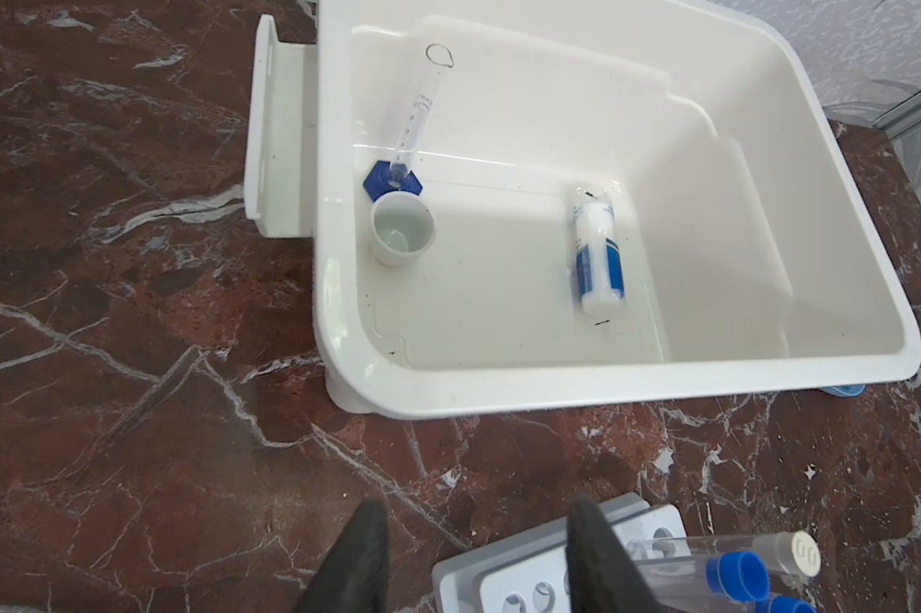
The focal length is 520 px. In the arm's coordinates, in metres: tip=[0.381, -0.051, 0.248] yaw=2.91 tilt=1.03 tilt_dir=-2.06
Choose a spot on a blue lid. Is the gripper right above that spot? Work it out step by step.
Blue lid: at (735, 570)
Spot straight below the gripper: (308, 545)
Gap right in the picture ≈ 0.138 m
Gap up in the picture ≈ -0.010 m
Picture right, in the arm's axes = (cos(yaw), sin(yaw)) = (cos(2.91), sin(2.91)) = (-0.973, 0.230)
Picture up, in the arm's axes = (-sin(yaw), cos(yaw)) = (-0.230, -0.973)
Move = gap right * picture right + gap up * picture up = 0.138 * (-0.973, 0.230) + (-0.010) * (-0.230, -0.973) = (-0.132, 0.041) m
Target = tip + move = (0.381, -0.051) + (-0.132, 0.041) = (0.249, -0.010) m
Distance to move = sqrt((-0.132)^2 + 0.041^2) = 0.138 m
Lined up (within 0.02 m)? 0.138 >= 0.02, so no
